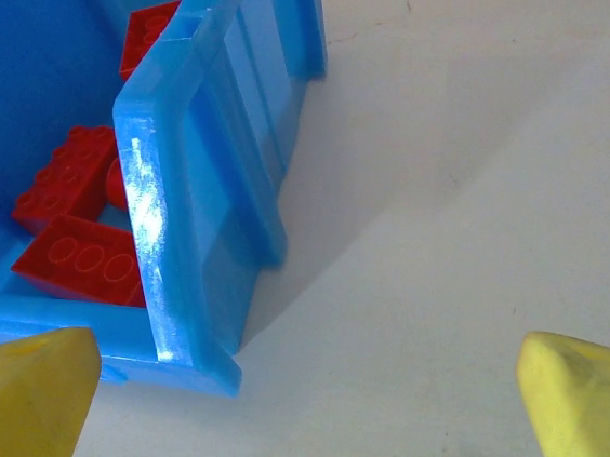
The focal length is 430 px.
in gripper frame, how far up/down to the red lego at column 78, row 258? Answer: Down: 0.031 m.
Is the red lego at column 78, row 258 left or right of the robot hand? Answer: Left.
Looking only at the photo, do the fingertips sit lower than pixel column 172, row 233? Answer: Yes.
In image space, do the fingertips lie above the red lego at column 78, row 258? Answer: No.
